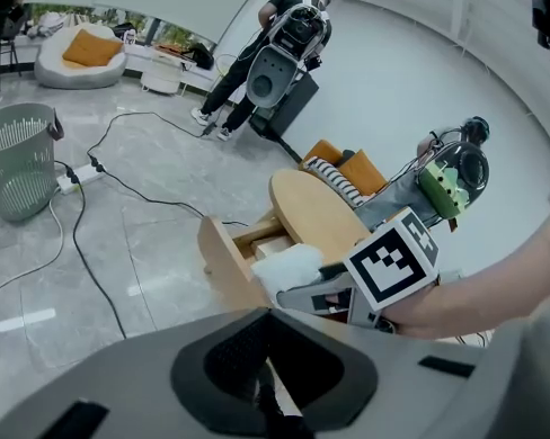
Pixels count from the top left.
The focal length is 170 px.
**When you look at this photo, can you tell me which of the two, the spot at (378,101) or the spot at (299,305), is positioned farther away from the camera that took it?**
The spot at (378,101) is deeper.

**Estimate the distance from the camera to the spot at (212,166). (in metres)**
It's about 1.102 metres away.

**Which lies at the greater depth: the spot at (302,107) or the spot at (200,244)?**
It would be the spot at (302,107).

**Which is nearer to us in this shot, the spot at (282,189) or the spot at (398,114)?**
That's the spot at (282,189).

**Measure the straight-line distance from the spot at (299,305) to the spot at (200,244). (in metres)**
It's about 0.227 metres.

